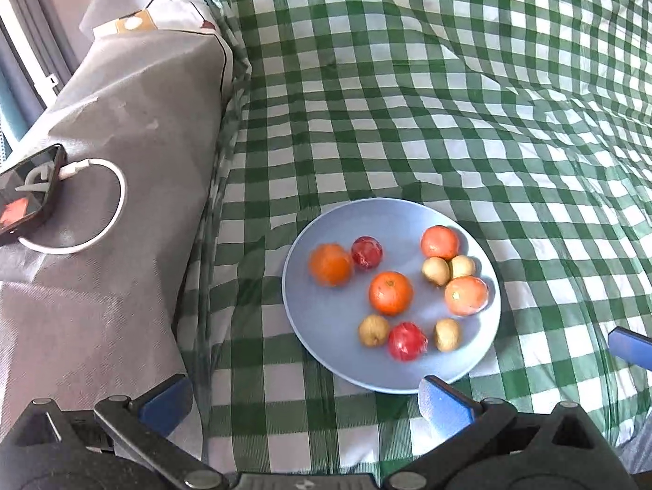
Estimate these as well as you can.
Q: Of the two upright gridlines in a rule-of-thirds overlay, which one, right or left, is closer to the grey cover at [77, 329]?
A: Left.
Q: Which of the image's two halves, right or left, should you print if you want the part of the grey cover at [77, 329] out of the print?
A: Right.
